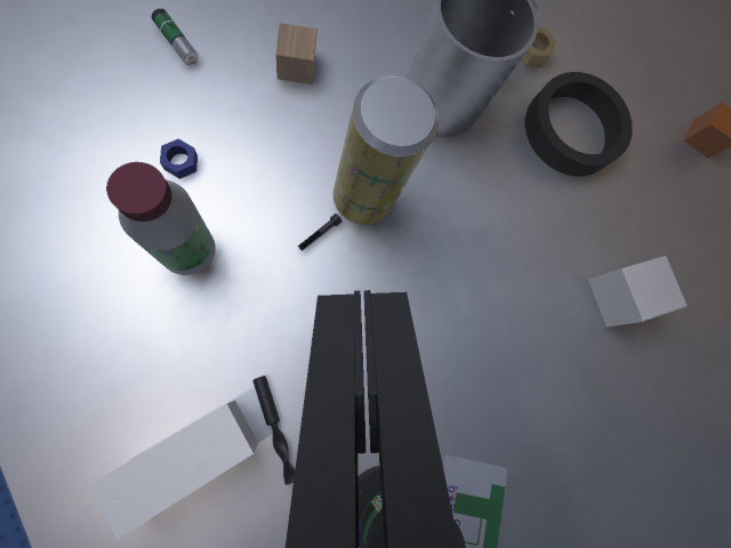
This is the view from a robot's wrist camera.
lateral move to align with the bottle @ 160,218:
left 11.3 centimeters
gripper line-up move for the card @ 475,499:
right 9.1 centimeters / down 25.7 centimeters
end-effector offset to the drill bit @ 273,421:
left 6.4 centimeters / down 18.7 centimeters / forward 13.7 centimeters
